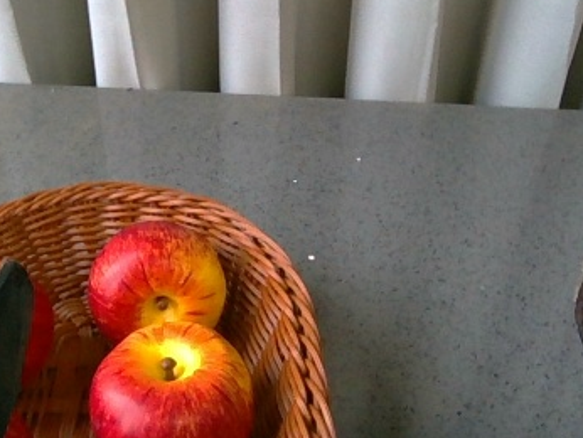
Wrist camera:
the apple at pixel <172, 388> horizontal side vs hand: Left.
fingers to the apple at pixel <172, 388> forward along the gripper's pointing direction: 0.111 m.
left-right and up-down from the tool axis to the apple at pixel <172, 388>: 0.035 m left and 0.155 m down.
